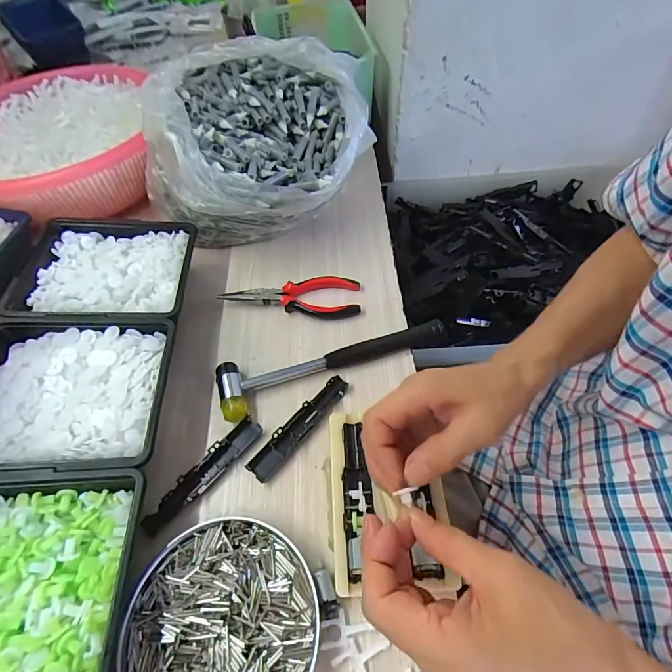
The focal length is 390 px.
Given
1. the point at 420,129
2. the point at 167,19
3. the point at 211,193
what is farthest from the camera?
the point at 167,19

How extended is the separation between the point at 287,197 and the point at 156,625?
38.6 cm

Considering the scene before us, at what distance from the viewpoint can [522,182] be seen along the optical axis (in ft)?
2.29

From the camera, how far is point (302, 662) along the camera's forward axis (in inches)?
10.12

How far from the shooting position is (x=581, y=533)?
302mm

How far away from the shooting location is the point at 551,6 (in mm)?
508

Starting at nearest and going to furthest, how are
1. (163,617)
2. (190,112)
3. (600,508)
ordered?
(163,617) < (600,508) < (190,112)

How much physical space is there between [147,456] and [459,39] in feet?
2.10

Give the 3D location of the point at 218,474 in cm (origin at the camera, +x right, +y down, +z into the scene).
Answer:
(-10.4, 12.2, 34.1)

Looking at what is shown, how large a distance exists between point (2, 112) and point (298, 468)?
70.0 cm

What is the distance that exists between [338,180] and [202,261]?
20.6 cm

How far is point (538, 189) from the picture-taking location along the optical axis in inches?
27.21

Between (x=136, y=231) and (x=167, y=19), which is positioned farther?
(x=167, y=19)

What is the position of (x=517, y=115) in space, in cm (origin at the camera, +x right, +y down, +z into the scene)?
(29.1, -35.3, 61.9)

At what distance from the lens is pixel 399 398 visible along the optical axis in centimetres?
25.8

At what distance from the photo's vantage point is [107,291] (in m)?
0.40

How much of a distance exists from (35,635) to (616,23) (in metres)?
0.88

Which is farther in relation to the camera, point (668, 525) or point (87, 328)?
point (87, 328)

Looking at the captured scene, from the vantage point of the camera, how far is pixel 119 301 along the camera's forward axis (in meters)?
0.41

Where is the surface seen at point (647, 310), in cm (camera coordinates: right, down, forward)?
(20.6, -1.7, 25.5)

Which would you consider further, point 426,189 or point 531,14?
point 426,189

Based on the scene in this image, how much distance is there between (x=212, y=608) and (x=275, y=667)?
0.06 m

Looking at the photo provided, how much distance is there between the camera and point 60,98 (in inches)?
23.70
